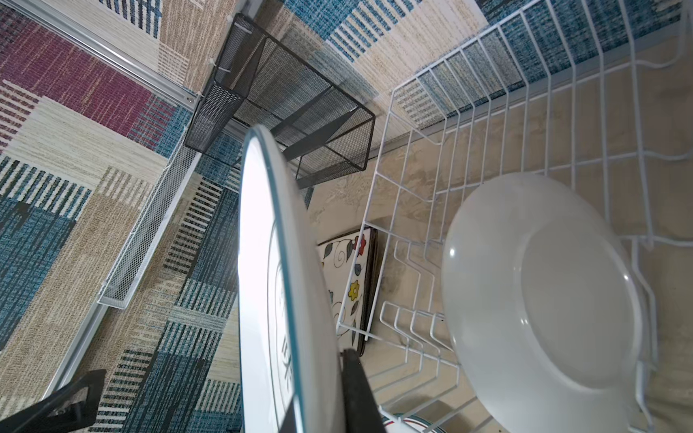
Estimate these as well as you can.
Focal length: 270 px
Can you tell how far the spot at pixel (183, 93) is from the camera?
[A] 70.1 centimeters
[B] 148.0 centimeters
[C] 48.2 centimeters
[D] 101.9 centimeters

[A]

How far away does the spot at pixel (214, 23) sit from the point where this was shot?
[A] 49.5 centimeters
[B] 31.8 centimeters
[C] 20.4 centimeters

[A]

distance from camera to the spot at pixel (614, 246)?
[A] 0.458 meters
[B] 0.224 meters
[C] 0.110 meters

[B]

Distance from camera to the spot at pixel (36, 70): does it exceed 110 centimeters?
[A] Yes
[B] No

[B]

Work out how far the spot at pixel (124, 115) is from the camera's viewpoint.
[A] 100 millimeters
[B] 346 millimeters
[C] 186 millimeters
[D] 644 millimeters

[D]

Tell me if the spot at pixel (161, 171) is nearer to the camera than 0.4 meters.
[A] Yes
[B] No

[B]

